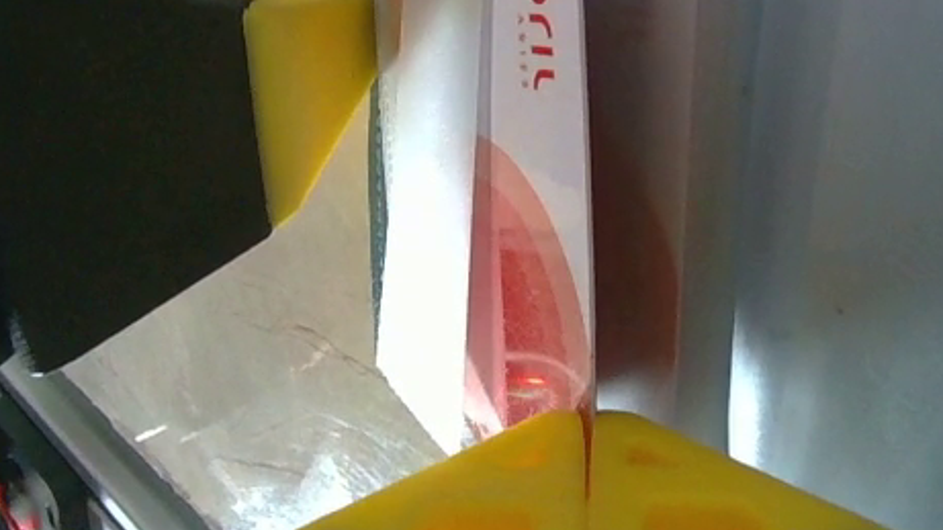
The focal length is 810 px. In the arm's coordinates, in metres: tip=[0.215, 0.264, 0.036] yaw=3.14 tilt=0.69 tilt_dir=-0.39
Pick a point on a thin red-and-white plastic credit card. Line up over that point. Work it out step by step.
Thin red-and-white plastic credit card: pixel (536, 174)
Going straight down, the gripper lands at: (698, 371)
Offset right in the image ≈ -0.015 m
Offset up in the image ≈ 0.030 m
Image right, in the arm's axes = (cos(yaw), sin(yaw)) = (cos(3.14), sin(3.14)) = (-1.000, 0.002)
Image up, in the arm's axes = (-sin(yaw), cos(yaw)) = (-0.002, -1.000)
Move = offset right × image right + offset up × image up = -0.015 × (-1.000, 0.002) + 0.030 × (-0.002, -1.000) = (0.015, -0.030) m
Target = tip + move = (0.215, 0.264) + (0.015, -0.030) = (0.230, 0.234) m
Distance to move = √(0.015² + (-0.030)²) = 0.034 m
Already lined up (within 0.02 m)? 0.034 ≥ 0.02, so no
